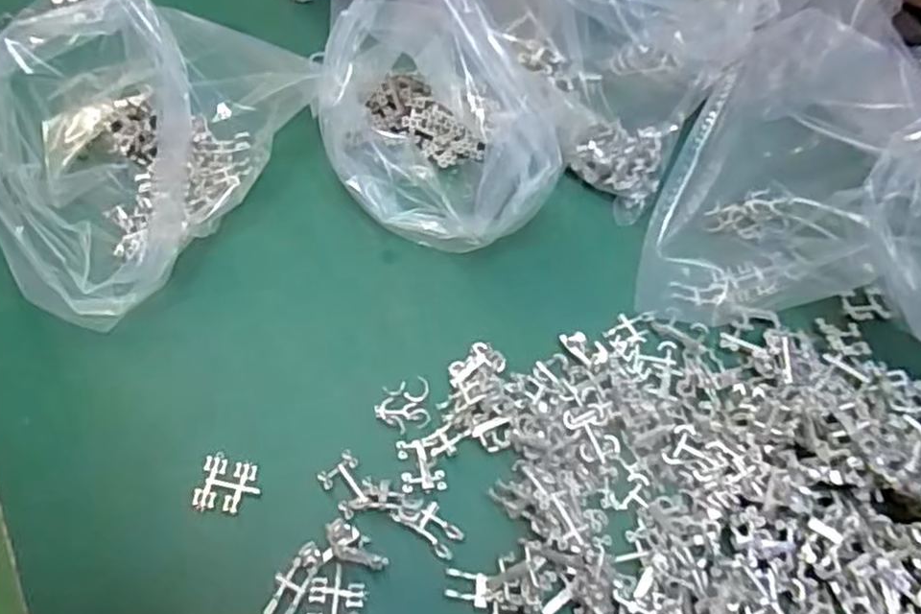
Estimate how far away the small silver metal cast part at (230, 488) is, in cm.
35.9
